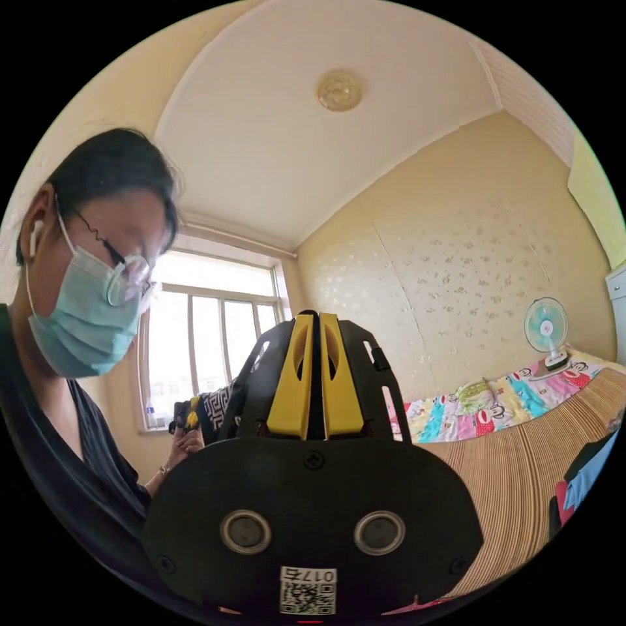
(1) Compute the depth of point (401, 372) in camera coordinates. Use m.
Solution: The depth of point (401, 372) is 1.97 meters.
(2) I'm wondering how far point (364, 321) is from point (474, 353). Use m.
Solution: distance from point (474, 353) to point (364, 321) is roughly 1.35 meters
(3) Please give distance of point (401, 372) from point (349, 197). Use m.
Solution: The actual distance between point (401, 372) and point (349, 197) is close to 2.53 meters.
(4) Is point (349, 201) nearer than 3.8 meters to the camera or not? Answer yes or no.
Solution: Yes
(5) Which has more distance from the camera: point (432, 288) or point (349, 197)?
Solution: Checking point (349, 197) against point (432, 288), the farther from the camera turns out to be point (349, 197).
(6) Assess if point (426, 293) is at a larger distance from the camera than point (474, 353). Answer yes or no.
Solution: Yes
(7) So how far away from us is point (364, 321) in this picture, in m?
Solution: In camera coordinates, point (364, 321) has a depth of 2.31 meters.
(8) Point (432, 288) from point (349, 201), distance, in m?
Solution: The vector from point (432, 288) to point (349, 201) has a length of 1.77 meters.
